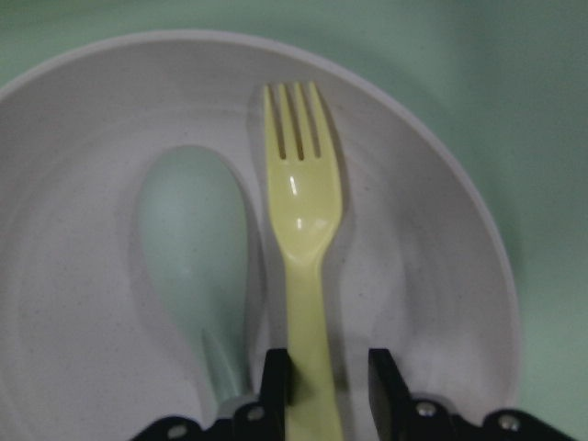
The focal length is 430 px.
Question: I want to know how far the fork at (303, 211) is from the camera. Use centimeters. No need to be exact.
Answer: I'd estimate 14 centimeters.

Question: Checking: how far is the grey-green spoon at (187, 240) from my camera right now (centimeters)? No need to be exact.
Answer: About 13 centimeters.

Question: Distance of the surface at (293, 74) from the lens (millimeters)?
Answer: Around 125 millimeters.

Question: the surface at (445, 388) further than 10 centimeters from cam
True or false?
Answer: true

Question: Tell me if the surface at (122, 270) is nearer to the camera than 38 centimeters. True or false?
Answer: true

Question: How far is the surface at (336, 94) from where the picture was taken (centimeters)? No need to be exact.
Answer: 13 centimeters or so.

